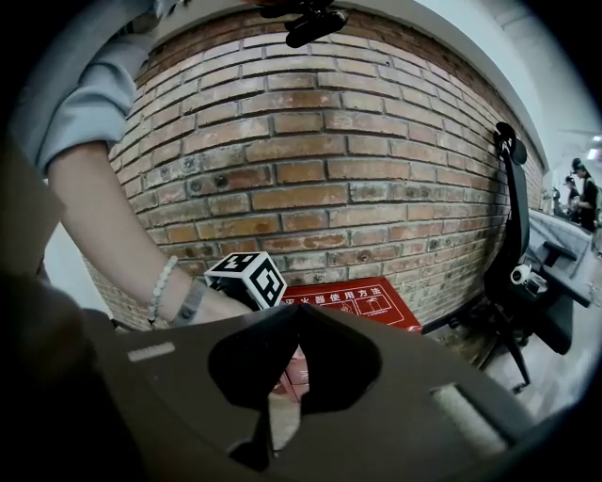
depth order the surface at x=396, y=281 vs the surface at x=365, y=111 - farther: the surface at x=396, y=281
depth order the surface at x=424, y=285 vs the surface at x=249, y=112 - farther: the surface at x=424, y=285
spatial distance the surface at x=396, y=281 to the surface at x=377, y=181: 36 cm
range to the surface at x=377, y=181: 33 cm
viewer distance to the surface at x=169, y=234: 35 cm
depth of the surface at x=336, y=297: 35 cm
